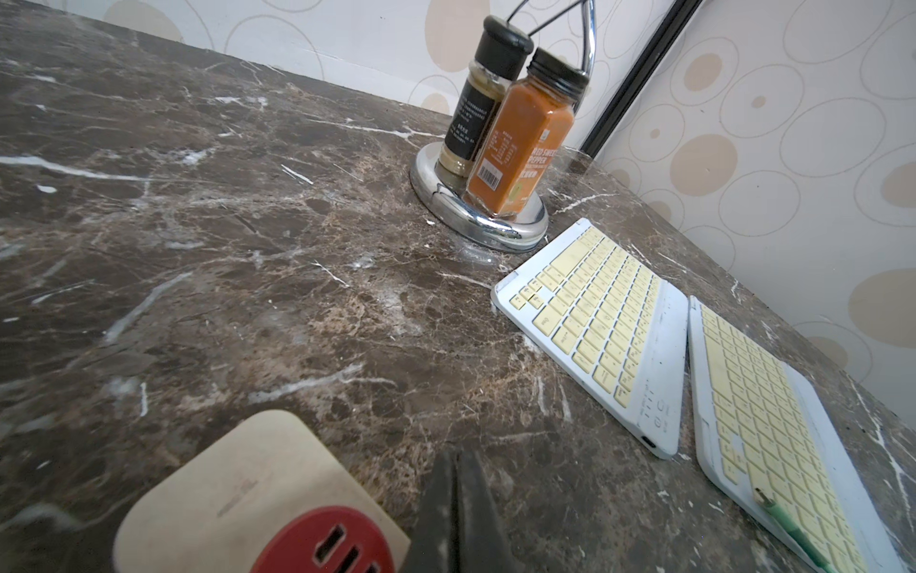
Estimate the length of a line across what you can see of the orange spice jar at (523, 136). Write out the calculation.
Physical span ~ 5.1 cm
Edges: (495, 120), (555, 154)
Apparent span = sqrt((555 - 495)**2 + (154 - 120)**2) = 69 px
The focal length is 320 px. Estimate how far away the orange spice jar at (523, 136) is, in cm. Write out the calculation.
Depth = focal length * physical span / apparent span = 320 * 5.1 / 69 = 23.7 cm
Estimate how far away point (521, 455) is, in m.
0.16
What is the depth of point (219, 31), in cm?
33.1
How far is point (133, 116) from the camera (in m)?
0.21
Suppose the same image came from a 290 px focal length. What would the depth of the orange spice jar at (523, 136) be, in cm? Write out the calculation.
Depth = focal length * physical span / apparent span = 290 * 5.1 / 69 = 21.4 cm
